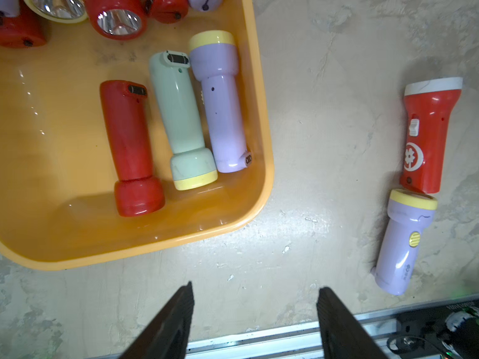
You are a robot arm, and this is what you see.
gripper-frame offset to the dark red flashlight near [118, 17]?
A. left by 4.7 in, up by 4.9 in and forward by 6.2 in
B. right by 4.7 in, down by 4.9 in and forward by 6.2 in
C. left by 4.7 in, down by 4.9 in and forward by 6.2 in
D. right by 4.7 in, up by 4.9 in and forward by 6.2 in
A
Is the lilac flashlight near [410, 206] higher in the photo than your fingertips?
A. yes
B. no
A
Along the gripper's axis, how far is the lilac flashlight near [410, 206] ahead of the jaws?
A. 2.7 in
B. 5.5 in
B
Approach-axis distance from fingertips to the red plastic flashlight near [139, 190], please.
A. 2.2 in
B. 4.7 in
B
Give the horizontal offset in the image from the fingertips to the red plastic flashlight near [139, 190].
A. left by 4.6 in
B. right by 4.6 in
A
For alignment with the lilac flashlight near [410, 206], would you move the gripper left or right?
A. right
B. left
A
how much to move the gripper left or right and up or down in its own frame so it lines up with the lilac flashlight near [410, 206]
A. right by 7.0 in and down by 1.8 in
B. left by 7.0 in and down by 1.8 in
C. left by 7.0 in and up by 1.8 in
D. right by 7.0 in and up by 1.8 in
A
